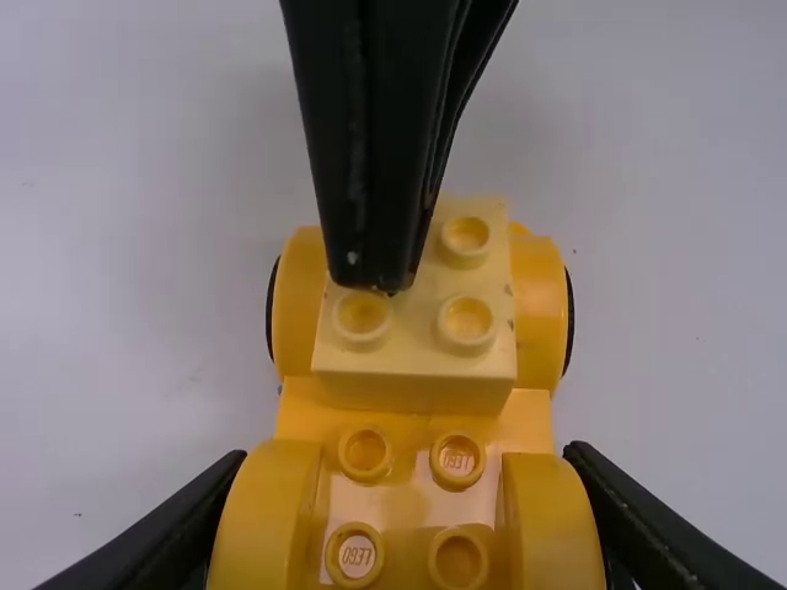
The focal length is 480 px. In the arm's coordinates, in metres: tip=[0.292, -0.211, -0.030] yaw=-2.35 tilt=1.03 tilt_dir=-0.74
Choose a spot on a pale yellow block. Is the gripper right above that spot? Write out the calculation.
Pale yellow block: pixel (416, 349)
Spot straight below the gripper: (406, 473)
Gap right in the picture ≈ 0.004 m
Gap up in the picture ≈ 0.012 m
Picture right, in the arm's axes = (cos(yaw), sin(yaw)) = (cos(-2.35), sin(-2.35)) = (-0.703, -0.711)
Picture up, in the arm's axes = (-sin(yaw), cos(yaw)) = (0.711, -0.703)
Move = gap right · picture right + gap up · picture up = 0.004 · (-0.703, -0.711) + 0.012 · (0.711, -0.703) = (0.006, -0.011) m
Target = tip + move = (0.292, -0.211) + (0.006, -0.011) = (0.298, -0.222) m
Distance to move = √(0.006² + (-0.011)²) = 0.013 m
Lined up (within 0.02 m)? 0.013 < 0.02, so yes
